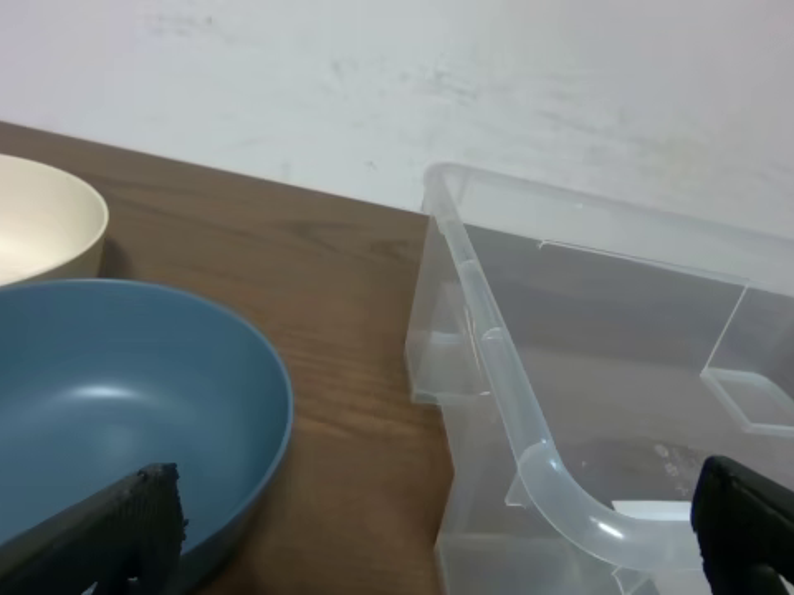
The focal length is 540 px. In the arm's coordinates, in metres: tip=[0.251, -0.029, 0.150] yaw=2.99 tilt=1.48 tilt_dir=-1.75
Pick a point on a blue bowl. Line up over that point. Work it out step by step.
Blue bowl: pixel (71, 380)
Where the gripper would land: below the picture
Offset right in the picture ≈ -0.145 m
Offset up in the picture ≈ 0.147 m
Picture right, in the arm's axes = (cos(yaw), sin(yaw)) = (cos(2.99), sin(2.99)) = (-0.989, 0.151)
Picture up, in the arm's axes = (-sin(yaw), cos(yaw)) = (-0.151, -0.989)
Move = offset right · picture right + offset up · picture up = -0.145 · (-0.989, 0.151) + 0.147 · (-0.151, -0.989) = (0.121, -0.167) m
New position = tip + move = (0.251, -0.029) + (0.121, -0.167) = (0.372, -0.196) m
Length of the move = √(0.121² + (-0.167)²) = 0.206 m
Lined up to begin with (within 0.02 m)? 0.206 ≥ 0.02, so no
